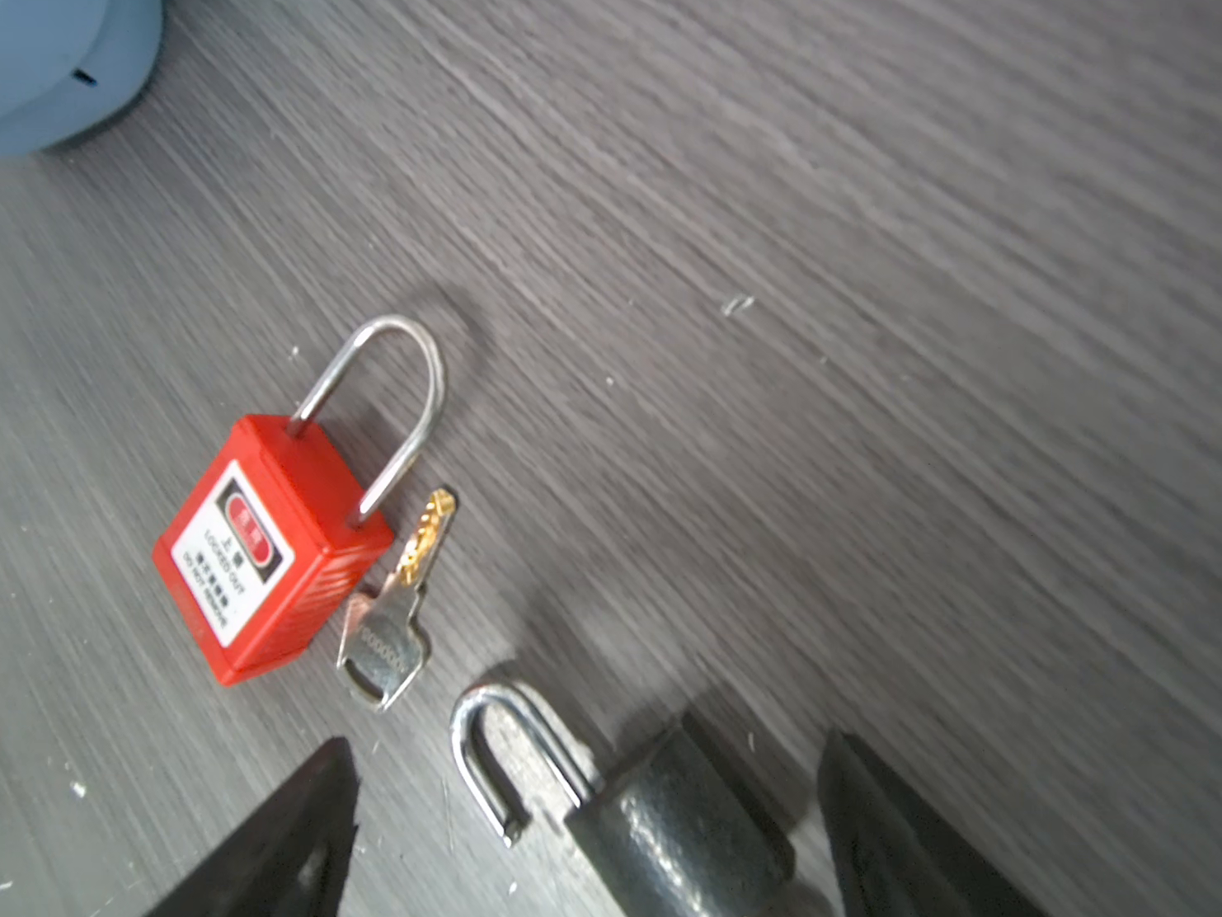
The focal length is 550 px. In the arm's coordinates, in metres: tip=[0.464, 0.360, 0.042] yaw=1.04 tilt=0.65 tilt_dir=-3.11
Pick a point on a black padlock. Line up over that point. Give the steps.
Black padlock: pixel (680, 839)
Spot straight below the gripper: (623, 719)
Offset right in the image ≈ 0.013 m
Offset up in the image ≈ -0.014 m
Image right, in the arm's axes = (cos(yaw), sin(yaw)) = (cos(1.04), sin(1.04)) = (0.506, 0.862)
Image up, in the arm's axes = (-sin(yaw), cos(yaw)) = (-0.862, 0.506)
Move = offset right * image right + offset up * image up = 0.013 * (0.506, 0.862) + (-0.014) * (-0.862, 0.506) = (0.019, 0.004) m
Goal = tip + move = (0.464, 0.360) + (0.019, 0.004) = (0.483, 0.364) m
Distance to move = sqrt(0.019^2 + 0.004^2) = 0.019 m
Lined up before the move (within 0.02 m)? 0.019 < 0.02, so yes
